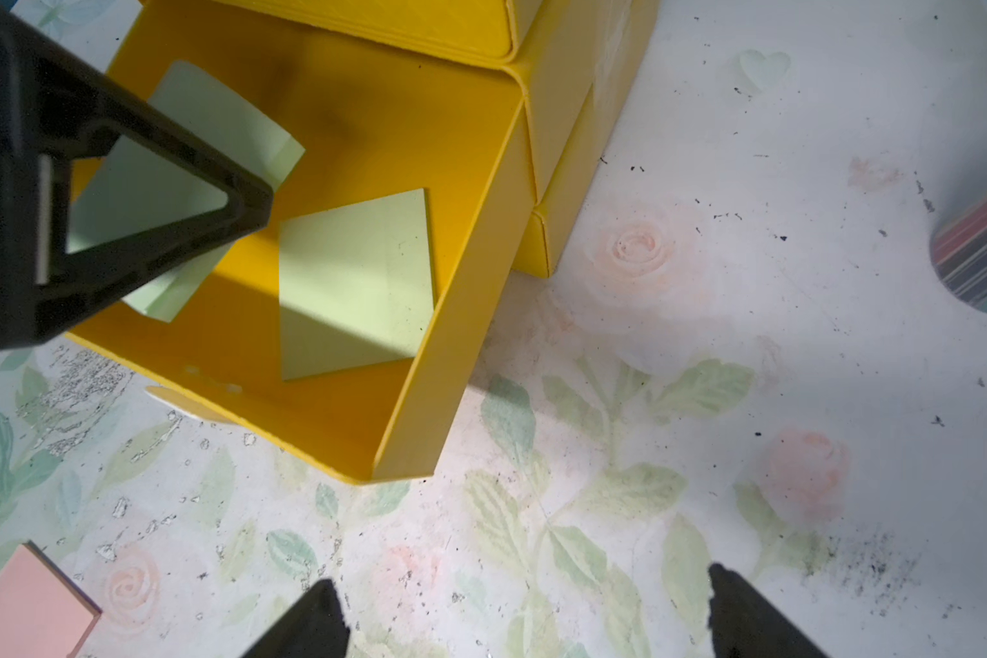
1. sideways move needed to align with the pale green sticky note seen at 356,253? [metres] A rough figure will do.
0.08 metres to the left
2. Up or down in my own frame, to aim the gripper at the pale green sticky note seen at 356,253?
up
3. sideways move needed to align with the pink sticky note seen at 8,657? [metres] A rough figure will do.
0.31 metres to the left
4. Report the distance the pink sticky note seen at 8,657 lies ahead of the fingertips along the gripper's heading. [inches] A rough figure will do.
4 inches
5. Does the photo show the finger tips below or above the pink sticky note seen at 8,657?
above
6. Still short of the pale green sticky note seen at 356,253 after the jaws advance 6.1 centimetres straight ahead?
yes
